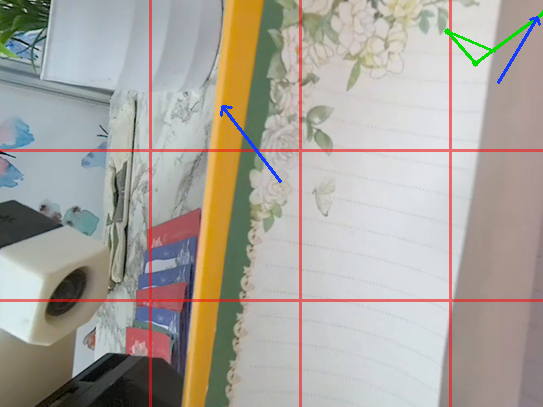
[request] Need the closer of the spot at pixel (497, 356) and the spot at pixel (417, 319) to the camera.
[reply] spot at pixel (497, 356)
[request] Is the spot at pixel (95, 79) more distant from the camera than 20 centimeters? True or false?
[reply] True
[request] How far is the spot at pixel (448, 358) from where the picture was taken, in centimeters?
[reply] 9
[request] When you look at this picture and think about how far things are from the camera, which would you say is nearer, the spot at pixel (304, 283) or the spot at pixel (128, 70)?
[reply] spot at pixel (304, 283)
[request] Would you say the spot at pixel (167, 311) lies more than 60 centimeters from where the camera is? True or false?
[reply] False
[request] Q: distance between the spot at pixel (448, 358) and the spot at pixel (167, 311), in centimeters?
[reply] 37
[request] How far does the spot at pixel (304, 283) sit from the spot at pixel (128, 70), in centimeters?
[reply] 27
